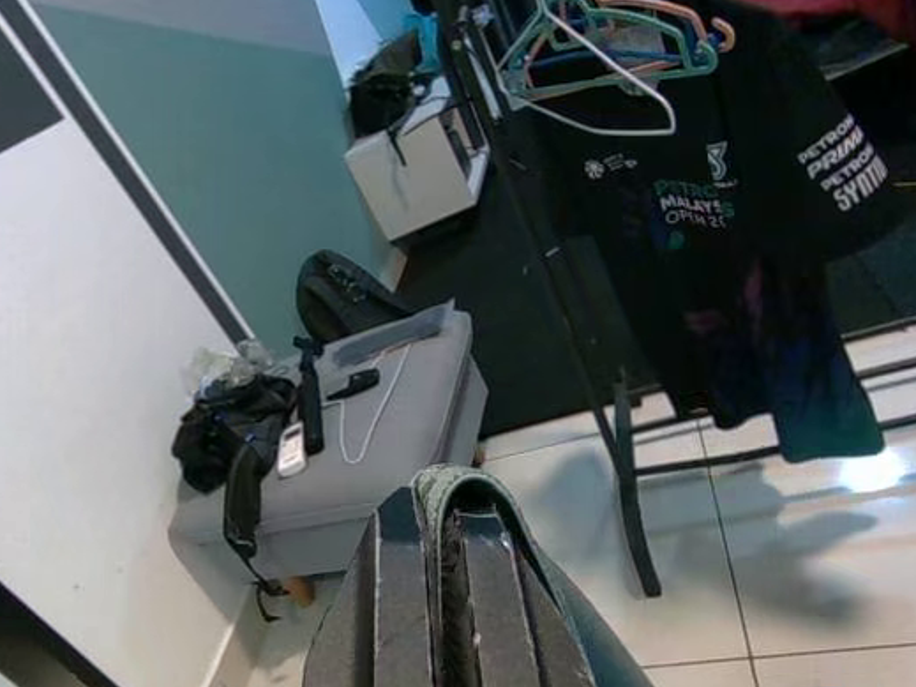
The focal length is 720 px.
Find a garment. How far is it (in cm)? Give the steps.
Position in the image: (715, 219)
Endpoints: (623, 307), (883, 163)
Span in the image = sqrt((883 - 623)**2 + (307 - 163)**2) = 297 px
Actual span ~ 34.7 cm
Distance from the camera = focal length * actual span / span in the image = 720 * 34.7 / 297 = 84.1 cm
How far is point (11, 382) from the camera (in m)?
1.018
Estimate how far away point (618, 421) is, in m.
1.139
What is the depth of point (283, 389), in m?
1.220
